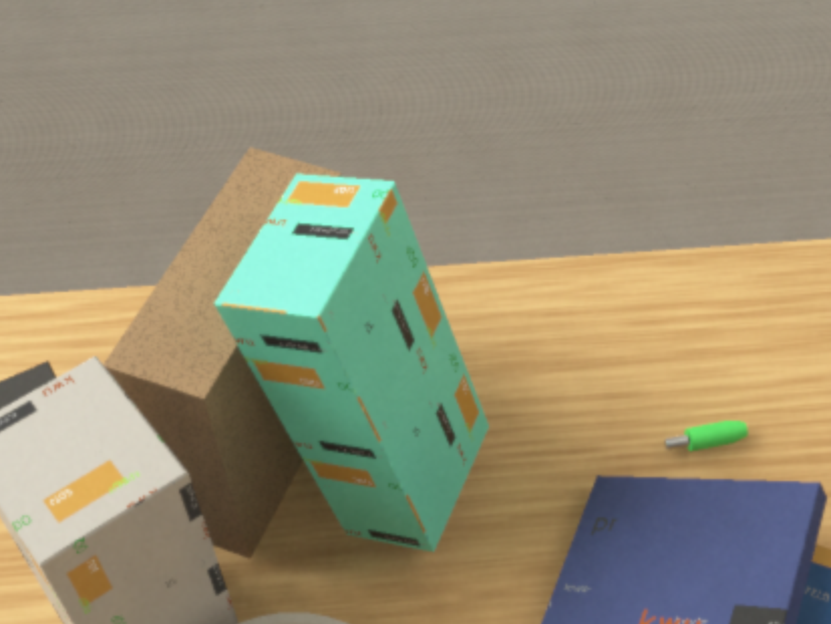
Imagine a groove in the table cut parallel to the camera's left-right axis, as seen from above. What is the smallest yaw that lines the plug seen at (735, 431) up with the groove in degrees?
11
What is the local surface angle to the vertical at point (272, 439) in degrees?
0
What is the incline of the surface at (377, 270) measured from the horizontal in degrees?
75
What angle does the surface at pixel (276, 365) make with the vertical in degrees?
0
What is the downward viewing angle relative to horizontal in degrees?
52
